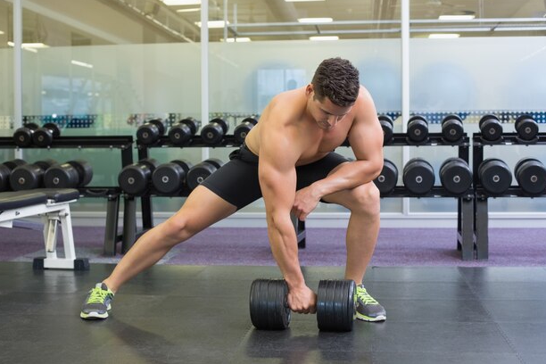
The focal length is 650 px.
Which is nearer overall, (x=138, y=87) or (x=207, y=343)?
(x=207, y=343)

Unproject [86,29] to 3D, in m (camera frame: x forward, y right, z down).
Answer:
(6.19, -1.76, -1.44)

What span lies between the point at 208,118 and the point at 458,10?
2428 mm

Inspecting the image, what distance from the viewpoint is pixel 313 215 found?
19.7ft

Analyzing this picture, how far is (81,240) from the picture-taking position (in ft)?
17.2

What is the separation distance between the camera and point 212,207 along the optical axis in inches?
99.6

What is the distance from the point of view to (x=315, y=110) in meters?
2.14

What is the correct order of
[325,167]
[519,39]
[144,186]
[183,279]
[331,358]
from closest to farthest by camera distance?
[331,358], [325,167], [183,279], [144,186], [519,39]

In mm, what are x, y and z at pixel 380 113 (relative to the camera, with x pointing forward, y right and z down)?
(5849, 962, -610)

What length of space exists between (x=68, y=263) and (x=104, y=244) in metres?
0.65

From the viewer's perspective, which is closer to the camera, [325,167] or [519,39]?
[325,167]

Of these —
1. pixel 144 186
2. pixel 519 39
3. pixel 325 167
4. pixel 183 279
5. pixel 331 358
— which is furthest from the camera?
pixel 519 39

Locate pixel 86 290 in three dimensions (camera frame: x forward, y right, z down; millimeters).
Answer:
(3258, -930, 539)

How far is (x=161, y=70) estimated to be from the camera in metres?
6.10

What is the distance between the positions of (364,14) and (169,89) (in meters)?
1.91

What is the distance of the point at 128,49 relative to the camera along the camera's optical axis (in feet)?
20.1

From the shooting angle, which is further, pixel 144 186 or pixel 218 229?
pixel 218 229

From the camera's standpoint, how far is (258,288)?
244 cm

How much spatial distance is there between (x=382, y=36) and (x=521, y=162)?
76.7 inches

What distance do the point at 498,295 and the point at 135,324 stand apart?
1.66m

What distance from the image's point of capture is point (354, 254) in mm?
2570

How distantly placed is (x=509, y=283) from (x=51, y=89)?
4.65 m

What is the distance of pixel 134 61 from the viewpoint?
20.1ft
